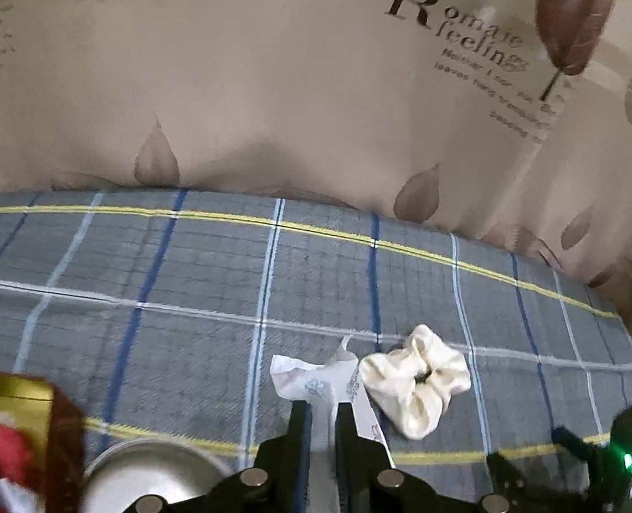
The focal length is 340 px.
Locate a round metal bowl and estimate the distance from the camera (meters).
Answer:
(149,469), 0.145 meters

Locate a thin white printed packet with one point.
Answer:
(310, 381)

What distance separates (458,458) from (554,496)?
9.2 cm

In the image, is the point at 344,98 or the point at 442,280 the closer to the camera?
the point at 344,98

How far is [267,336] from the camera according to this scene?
268mm

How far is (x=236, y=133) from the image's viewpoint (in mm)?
307

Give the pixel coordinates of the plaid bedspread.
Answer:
[194,325]

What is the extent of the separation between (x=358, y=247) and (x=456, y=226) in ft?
0.449

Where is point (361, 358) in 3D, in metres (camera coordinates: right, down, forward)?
(0.038, 0.085, 0.274)

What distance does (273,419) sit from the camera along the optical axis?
0.222 metres

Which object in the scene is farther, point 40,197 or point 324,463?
point 40,197

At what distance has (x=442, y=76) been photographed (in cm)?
26.8

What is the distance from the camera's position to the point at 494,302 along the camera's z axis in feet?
1.184

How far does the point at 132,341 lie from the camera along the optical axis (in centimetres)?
23.6

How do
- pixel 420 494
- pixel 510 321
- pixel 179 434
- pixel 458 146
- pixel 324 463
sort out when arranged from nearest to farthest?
pixel 420 494 < pixel 324 463 < pixel 179 434 < pixel 458 146 < pixel 510 321

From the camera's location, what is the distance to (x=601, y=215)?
36.8 centimetres

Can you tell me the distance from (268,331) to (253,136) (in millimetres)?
183

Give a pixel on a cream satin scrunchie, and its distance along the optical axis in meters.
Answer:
(415, 381), 0.252 meters

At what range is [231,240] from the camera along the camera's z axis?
0.326 metres

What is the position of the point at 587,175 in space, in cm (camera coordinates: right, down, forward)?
(34.4, -12.4, 32.7)

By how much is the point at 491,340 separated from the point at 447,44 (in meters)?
0.299
